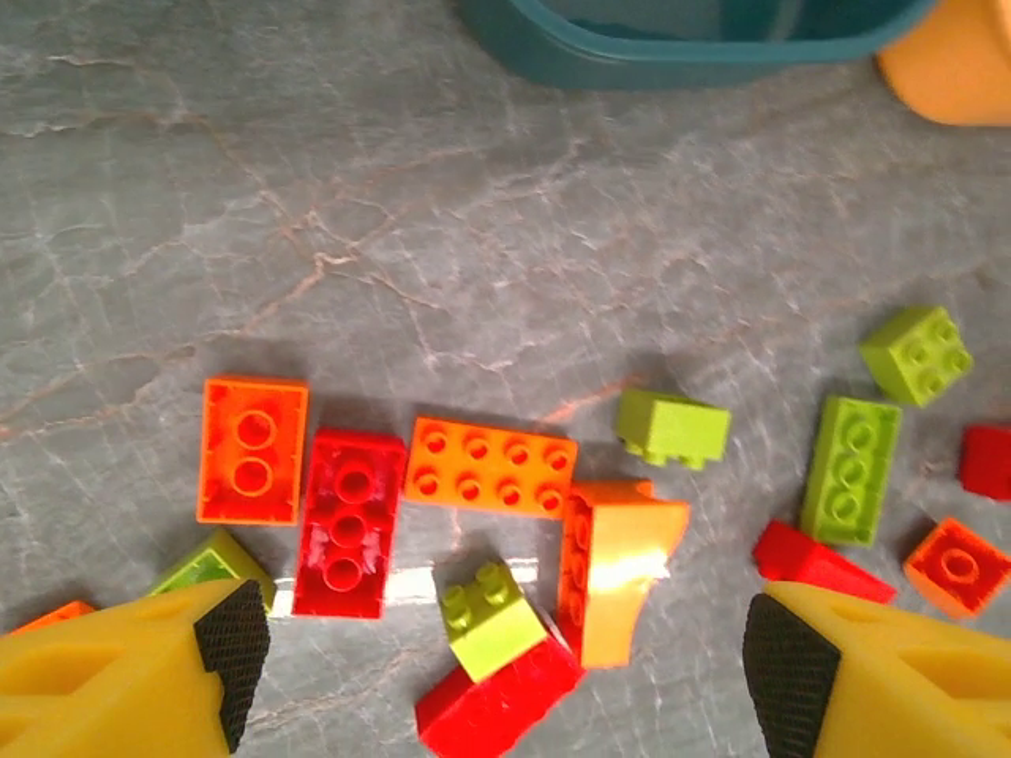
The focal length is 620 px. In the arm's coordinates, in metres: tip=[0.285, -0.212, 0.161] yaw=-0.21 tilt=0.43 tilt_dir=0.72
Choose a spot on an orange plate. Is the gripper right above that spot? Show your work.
Orange plate: at (465, 465)
Spot straight below the gripper: (409, 434)
Gap right in the picture ≈ 0.020 m
Gap up in the picture ≈ -0.013 m
Picture right, in the arm's axes = (cos(yaw), sin(yaw)) = (cos(-0.21), sin(-0.21)) = (0.978, -0.208)
Picture up, in the arm's axes = (-sin(yaw), cos(yaw)) = (0.208, 0.978)
Move = gap right * picture right + gap up * picture up = 0.020 * (0.978, -0.208) + (-0.013) * (0.208, 0.978) = (0.017, -0.017) m
New position = tip + move = (0.285, -0.212) + (0.017, -0.017) = (0.302, -0.229) m
Distance to move = sqrt(0.017^2 + (-0.017)^2) = 0.024 m
Lined up (within 0.02 m)? 0.024 >= 0.02, so no
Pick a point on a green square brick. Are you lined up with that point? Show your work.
Green square brick: at (661, 427)
Spot straight below the gripper: (409, 434)
Gap right in the picture ≈ 0.089 m
Gap up in the picture ≈ 0.002 m
Picture right, in the arm's axes = (cos(yaw), sin(yaw)) = (cos(-0.21), sin(-0.21)) = (0.978, -0.208)
Picture up, in the arm's axes = (-sin(yaw), cos(yaw)) = (0.208, 0.978)
Move = gap right * picture right + gap up * picture up = 0.089 * (0.978, -0.208) + 0.002 * (0.208, 0.978) = (0.087, -0.017) m
New position = tip + move = (0.285, -0.212) + (0.087, -0.017) = (0.372, -0.229) m
Distance to move = sqrt(0.087^2 + (-0.017)^2) = 0.089 m
Lined up (within 0.02 m)? 0.089 >= 0.02, so no
